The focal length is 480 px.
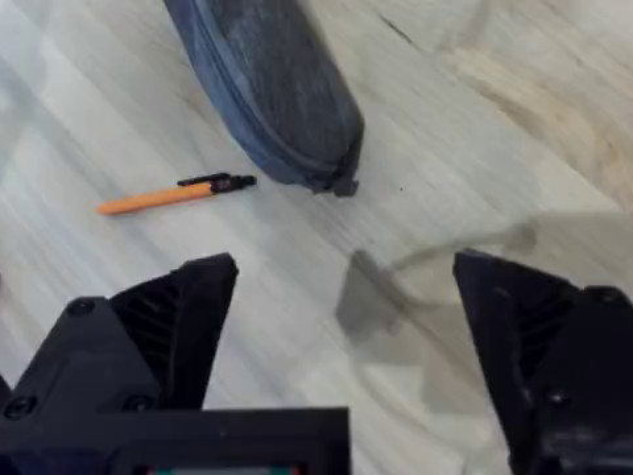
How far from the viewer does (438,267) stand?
0.305m

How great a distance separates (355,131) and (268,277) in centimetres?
12.3

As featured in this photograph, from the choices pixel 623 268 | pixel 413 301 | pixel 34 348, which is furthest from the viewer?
pixel 34 348

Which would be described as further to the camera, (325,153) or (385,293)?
(385,293)

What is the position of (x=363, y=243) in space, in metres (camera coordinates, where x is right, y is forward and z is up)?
(0.032, 0.324, -0.004)

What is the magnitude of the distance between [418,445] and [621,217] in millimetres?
190

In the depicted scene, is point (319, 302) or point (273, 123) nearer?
point (273, 123)

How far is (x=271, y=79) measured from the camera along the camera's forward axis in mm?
263

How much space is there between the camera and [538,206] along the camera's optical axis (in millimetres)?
281

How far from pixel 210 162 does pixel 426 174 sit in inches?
6.44

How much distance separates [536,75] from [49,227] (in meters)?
0.404

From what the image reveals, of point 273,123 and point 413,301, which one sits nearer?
point 273,123

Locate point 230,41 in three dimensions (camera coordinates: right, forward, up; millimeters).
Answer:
(-45, 251, 102)

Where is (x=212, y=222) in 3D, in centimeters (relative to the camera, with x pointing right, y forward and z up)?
(-7.8, 36.9, 1.2)

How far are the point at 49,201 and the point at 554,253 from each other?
40.5 cm

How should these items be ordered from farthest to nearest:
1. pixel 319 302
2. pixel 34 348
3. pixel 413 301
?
pixel 34 348 > pixel 319 302 > pixel 413 301

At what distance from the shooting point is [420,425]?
31.6cm

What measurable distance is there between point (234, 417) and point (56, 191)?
0.395 m

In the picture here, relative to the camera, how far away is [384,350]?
0.322m

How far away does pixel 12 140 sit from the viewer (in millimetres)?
446

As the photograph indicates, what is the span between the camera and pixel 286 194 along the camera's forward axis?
0.344 meters

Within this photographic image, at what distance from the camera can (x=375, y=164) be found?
31.8 centimetres

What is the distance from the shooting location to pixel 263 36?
262 millimetres
